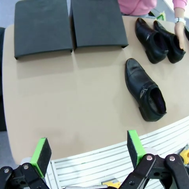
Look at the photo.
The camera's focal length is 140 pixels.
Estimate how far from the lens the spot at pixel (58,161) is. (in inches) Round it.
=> 22 in.
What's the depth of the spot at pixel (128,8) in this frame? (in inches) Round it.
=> 30 in.
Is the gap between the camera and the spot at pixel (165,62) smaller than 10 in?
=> No.
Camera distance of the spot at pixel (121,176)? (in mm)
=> 605 mm.
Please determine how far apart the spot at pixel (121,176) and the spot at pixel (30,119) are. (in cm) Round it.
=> 49 cm.
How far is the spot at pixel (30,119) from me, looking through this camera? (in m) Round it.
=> 0.46 m.
